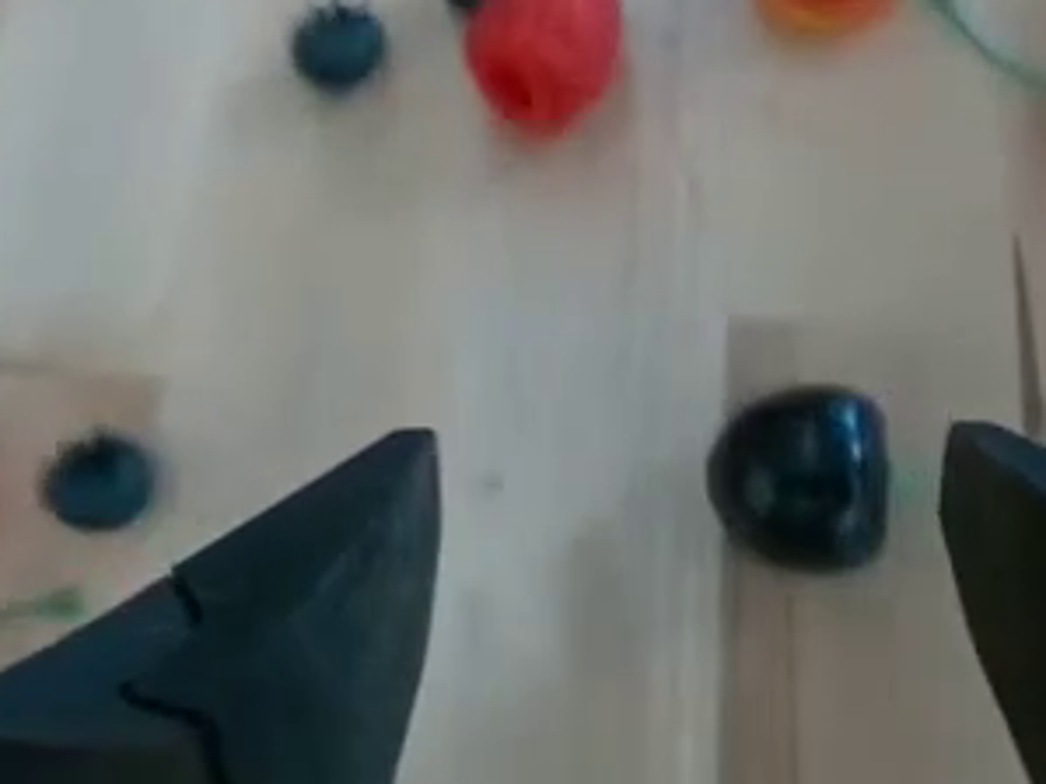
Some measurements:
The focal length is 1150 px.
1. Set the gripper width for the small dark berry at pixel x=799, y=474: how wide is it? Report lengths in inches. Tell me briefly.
The real-world width of the small dark berry at pixel x=799, y=474 is close to 0.9 in.
